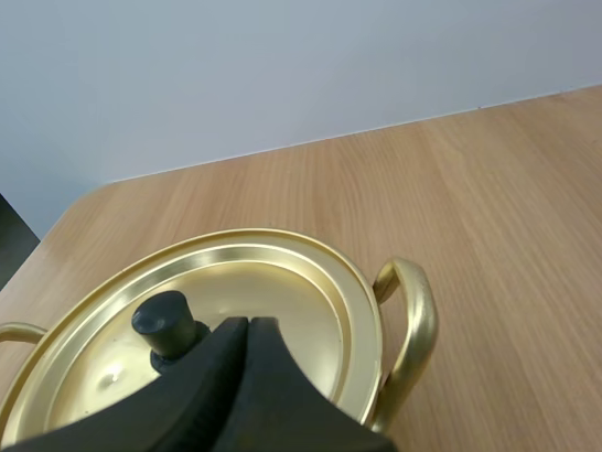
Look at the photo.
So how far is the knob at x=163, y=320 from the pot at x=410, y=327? approximately 9.4 centimetres
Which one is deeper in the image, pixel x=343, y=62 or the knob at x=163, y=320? pixel x=343, y=62
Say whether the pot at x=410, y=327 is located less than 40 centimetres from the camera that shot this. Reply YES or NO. YES
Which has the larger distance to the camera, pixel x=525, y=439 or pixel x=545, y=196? pixel x=545, y=196
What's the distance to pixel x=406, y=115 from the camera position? approximately 46.6 centimetres
